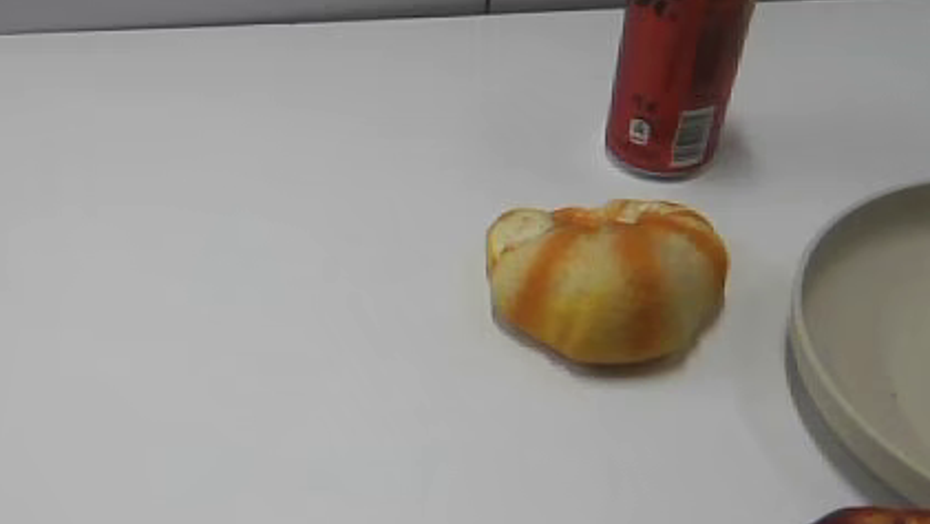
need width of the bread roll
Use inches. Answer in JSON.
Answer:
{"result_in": 3.9}
